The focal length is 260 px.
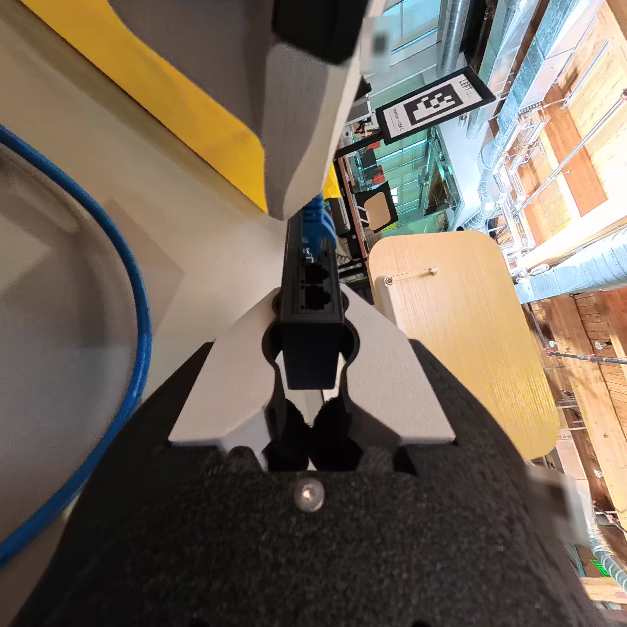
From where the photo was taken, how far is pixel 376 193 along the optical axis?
2713 millimetres

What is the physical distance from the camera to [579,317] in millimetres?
4150

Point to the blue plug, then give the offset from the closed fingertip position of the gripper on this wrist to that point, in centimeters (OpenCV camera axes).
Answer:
(315, 227), offset (0.2, -1.9, -4.7)

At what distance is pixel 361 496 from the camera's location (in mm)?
49

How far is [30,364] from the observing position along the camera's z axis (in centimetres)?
10.0

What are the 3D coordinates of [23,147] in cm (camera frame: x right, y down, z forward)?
(-12.1, -6.9, 10.9)

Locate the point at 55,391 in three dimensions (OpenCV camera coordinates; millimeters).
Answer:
(-103, 31, 105)

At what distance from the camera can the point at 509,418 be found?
0.365 metres

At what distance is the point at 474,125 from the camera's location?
443.7 cm

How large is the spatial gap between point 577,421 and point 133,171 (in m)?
6.359

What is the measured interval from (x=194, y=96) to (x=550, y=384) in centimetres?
640.7

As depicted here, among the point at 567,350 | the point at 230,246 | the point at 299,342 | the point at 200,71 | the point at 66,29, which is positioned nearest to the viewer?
the point at 200,71

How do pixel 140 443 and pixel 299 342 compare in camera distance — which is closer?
pixel 140 443

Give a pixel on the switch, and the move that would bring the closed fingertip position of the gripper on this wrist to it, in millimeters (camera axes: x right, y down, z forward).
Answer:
[310, 298], offset (0, 9, -45)

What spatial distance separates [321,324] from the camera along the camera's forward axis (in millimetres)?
95

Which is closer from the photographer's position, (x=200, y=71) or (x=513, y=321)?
(x=200, y=71)

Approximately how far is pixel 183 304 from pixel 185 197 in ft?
0.306

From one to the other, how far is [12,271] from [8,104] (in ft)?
0.254

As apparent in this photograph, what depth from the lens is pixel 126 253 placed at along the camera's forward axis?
0.139 m
